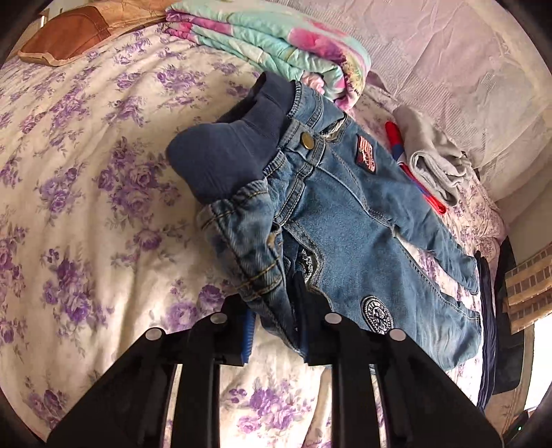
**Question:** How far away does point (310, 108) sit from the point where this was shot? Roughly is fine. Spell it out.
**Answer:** eight inches

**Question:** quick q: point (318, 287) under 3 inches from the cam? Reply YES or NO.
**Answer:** NO

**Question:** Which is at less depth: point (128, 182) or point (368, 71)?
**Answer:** point (128, 182)

